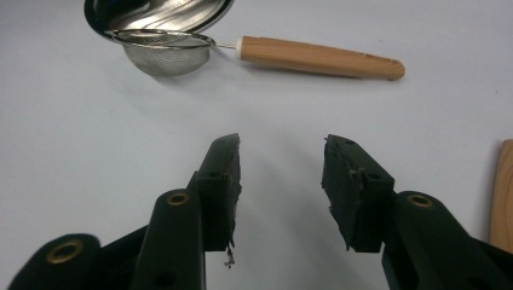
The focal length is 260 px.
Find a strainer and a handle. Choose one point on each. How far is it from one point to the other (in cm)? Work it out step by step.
Strainer: pixel (168, 53), depth ≈ 16.9 cm
Handle: pixel (294, 56), depth ≈ 18.4 cm
Gap in the image plane ≈ 8.3 cm
Depth gap = 18.4 - 16.9 = 1.5 cm
Straight-line distance = sqrt(gap in the image plane^2 + depth gap^2) = sqrt(8.3^2 + 1.5^2) = 8.4 cm
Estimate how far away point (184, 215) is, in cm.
6.4
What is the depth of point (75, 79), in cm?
21.2
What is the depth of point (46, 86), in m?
0.21
